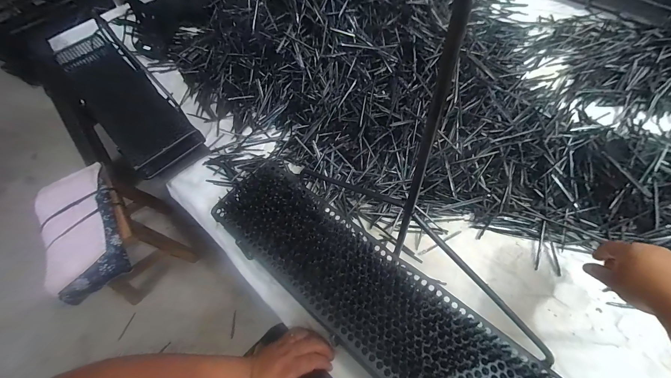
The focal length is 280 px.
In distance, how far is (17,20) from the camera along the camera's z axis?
1.39 meters

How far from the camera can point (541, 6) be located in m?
0.92

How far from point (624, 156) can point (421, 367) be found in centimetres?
48.6

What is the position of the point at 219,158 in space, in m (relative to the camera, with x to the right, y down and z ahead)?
(-0.265, -0.069, 0.648)

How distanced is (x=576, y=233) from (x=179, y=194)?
0.78 metres

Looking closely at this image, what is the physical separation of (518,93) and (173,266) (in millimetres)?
1121

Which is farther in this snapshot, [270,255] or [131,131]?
[131,131]

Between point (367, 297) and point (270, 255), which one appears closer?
point (367, 297)

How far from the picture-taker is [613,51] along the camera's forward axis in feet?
2.37

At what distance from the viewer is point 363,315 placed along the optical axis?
0.39 metres

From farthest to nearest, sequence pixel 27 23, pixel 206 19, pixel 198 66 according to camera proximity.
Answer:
pixel 27 23 → pixel 206 19 → pixel 198 66

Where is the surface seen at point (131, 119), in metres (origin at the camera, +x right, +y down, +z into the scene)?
(-0.721, -0.244, 0.998)

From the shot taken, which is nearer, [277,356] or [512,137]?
[277,356]

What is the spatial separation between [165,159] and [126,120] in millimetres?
554

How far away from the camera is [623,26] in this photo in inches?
31.25

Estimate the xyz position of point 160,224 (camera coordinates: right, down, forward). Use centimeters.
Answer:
(-70.2, 14.2, 112.9)

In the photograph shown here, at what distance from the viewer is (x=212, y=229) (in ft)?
1.86

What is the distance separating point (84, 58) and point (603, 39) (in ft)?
4.82

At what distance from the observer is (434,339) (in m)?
0.36

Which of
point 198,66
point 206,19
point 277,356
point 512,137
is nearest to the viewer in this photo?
point 277,356

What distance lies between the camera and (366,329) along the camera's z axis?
37.7 cm

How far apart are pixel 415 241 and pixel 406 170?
138 millimetres

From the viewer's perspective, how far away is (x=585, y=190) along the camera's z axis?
0.52 metres
